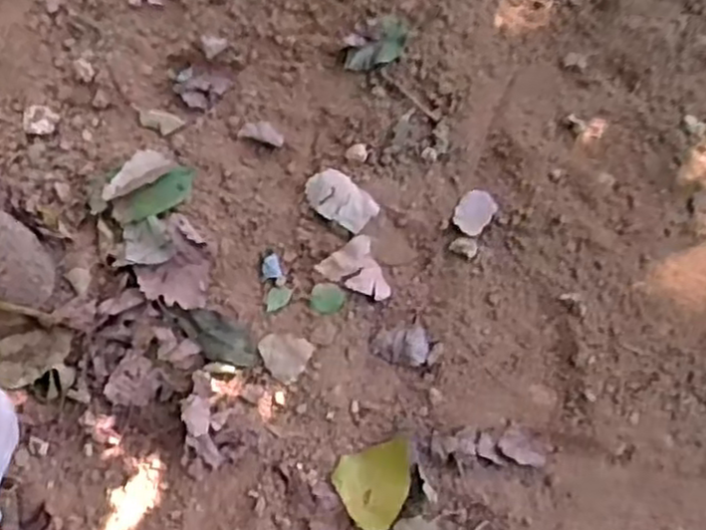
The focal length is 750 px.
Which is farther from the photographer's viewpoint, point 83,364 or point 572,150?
point 572,150

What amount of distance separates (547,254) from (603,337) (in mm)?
93

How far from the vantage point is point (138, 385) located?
2.163ft

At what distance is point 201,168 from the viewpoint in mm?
728

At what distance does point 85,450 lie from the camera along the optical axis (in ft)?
2.167

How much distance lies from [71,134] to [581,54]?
0.514m

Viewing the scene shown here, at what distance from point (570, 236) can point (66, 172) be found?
490 millimetres

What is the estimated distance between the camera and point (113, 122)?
0.734 metres

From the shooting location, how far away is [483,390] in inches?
27.09

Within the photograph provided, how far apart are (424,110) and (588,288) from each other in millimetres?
234

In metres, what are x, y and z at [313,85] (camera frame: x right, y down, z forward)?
(-0.042, -0.179, 0.770)

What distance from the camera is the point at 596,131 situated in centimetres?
77.6

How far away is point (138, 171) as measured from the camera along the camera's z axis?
2.256ft

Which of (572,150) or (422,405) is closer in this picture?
(422,405)

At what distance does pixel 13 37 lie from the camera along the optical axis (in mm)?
751

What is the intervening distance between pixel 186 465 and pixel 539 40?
0.538 meters

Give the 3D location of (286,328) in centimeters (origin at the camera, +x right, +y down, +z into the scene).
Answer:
(-6.4, 6.0, 69.8)

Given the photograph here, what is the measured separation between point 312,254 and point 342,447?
0.185 metres

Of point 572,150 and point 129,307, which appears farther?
point 572,150

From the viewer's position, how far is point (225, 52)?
0.766m

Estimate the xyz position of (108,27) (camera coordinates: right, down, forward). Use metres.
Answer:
(-0.250, -0.240, 0.764)
